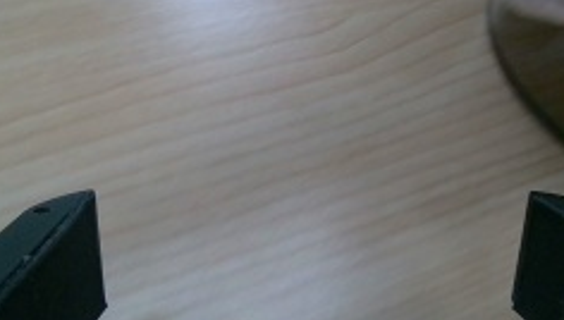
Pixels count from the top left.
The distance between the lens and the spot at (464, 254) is 13.0 cm.
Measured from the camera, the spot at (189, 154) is 14.3 cm away.
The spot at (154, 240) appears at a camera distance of 12.8 cm.
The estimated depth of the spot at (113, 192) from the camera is 13.6 cm.
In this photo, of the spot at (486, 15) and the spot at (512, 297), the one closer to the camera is the spot at (512, 297).
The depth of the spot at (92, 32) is 16.8 cm.
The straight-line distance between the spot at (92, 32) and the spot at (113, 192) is 6.2 cm.
